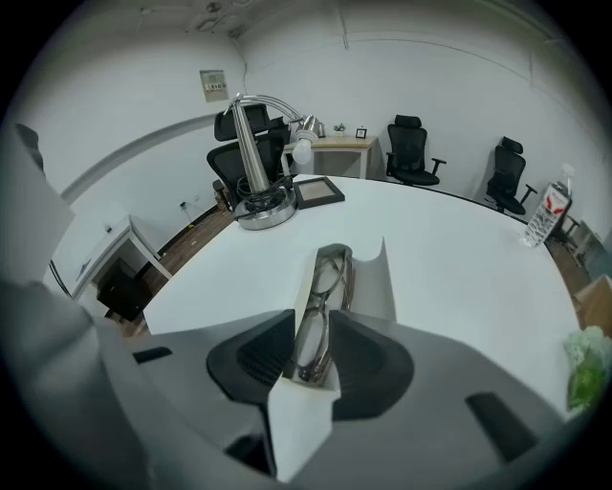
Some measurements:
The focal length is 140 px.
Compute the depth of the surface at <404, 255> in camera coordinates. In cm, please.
Somewhere near 19.6 cm.
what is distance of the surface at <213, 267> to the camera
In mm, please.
It's about 227 mm away.
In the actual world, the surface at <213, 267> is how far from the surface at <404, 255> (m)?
It's about 0.321 m.
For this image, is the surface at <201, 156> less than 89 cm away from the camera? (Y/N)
N
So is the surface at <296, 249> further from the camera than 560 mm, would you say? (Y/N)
N
